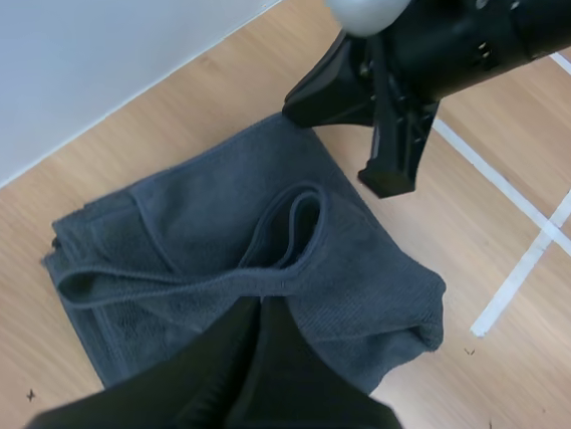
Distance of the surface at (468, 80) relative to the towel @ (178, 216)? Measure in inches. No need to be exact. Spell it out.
seven inches
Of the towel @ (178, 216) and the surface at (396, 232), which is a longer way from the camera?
the surface at (396, 232)
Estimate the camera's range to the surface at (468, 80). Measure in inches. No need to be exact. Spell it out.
seven inches
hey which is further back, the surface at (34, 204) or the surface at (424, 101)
the surface at (34, 204)
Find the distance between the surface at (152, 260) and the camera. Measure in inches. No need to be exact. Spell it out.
nine inches
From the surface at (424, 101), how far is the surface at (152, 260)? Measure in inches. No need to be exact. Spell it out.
seven inches
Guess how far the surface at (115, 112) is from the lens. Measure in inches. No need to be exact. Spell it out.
eleven inches
